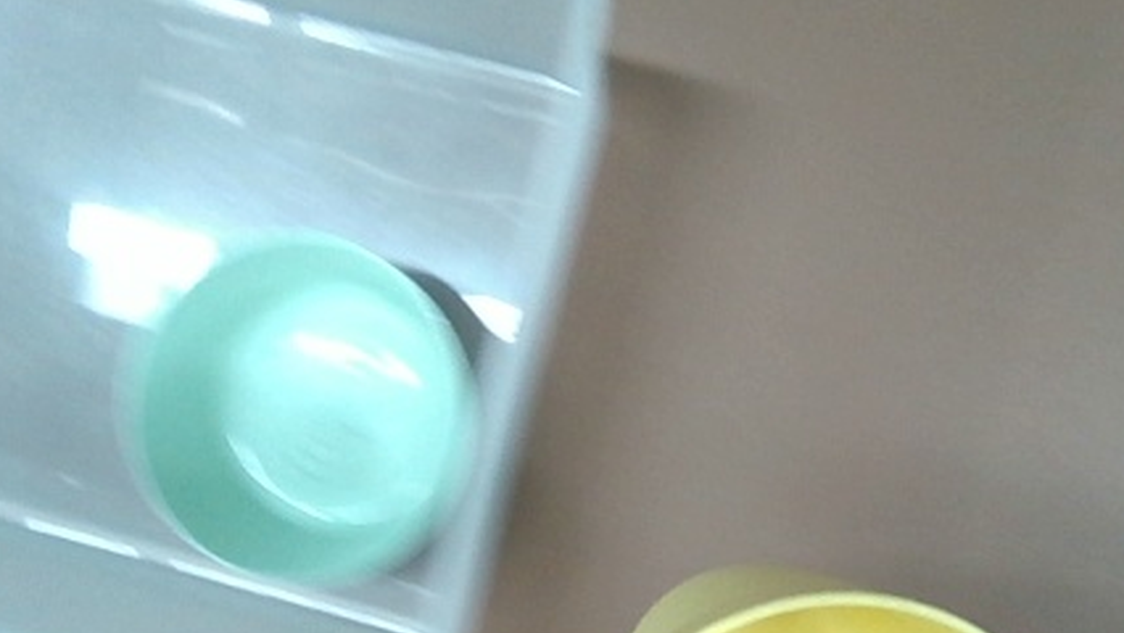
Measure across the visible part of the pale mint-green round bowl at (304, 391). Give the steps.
Actual span ≈ 12.4 cm
Edge pixels: (217, 555), (396, 269)
Span in pixels = √((396 - 217)² + (555 - 269)²) = 337 px
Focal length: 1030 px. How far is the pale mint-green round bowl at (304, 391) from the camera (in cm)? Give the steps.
Distance = focal length · actual span / span in pixels = 1030 · 12.4 / 337 = 37.9 cm
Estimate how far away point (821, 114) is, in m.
0.37
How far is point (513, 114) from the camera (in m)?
0.38
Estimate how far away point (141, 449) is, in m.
0.37
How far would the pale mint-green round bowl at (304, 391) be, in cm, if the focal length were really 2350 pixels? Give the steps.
Distance = focal length · actual span / span in pixels = 2350 · 12.4 / 337 = 86.5 cm
